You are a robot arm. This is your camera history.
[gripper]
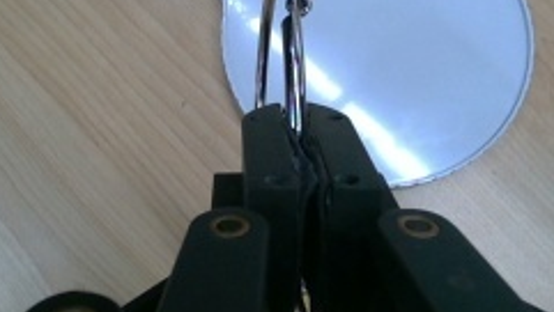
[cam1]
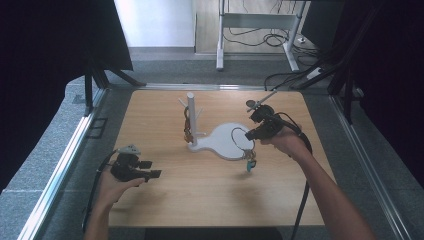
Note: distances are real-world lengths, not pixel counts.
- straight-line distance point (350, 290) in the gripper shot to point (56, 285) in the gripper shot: 23.0 cm
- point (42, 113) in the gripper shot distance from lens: 27.9 cm
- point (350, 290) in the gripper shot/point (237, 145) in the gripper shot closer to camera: point (350, 290) in the gripper shot
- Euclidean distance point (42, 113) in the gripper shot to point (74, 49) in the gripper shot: 4.2 cm
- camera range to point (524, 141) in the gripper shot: 27.9 cm
